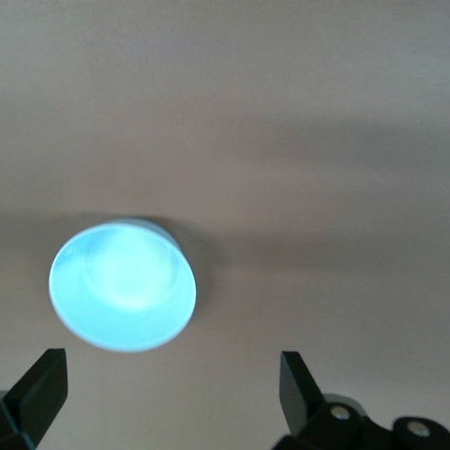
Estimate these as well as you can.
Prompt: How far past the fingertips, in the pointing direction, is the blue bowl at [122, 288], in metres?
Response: 0.180 m

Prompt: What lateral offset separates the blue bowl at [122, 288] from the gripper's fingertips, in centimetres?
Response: left by 6.2 cm

